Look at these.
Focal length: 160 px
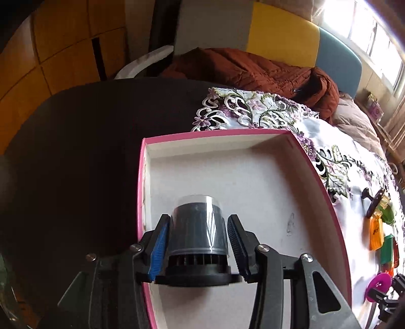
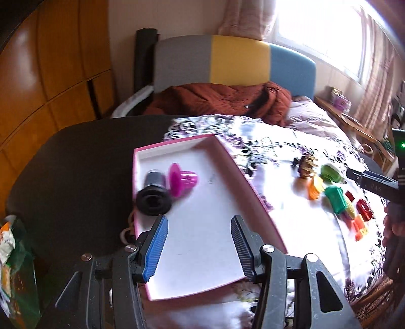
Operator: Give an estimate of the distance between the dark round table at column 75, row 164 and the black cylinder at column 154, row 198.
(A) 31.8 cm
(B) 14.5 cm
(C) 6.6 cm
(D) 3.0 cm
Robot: (A) 31.8 cm
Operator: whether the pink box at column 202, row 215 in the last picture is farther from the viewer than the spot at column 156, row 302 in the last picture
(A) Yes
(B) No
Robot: (A) Yes
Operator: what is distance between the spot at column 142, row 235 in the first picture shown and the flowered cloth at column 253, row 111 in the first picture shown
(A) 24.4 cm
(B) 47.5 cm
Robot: (A) 24.4 cm
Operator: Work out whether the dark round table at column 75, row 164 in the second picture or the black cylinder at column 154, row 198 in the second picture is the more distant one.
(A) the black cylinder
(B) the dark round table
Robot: (B) the dark round table
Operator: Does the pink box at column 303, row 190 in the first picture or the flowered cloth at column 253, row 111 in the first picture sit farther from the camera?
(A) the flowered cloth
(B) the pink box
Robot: (A) the flowered cloth
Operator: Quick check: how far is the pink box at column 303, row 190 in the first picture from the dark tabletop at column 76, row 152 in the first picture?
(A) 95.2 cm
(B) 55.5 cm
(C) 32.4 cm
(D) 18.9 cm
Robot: (C) 32.4 cm
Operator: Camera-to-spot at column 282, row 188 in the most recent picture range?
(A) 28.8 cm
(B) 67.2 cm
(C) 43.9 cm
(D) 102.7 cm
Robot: (A) 28.8 cm
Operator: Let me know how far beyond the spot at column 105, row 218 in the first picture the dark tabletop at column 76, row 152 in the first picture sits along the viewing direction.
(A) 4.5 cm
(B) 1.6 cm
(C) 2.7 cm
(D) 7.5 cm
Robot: (A) 4.5 cm
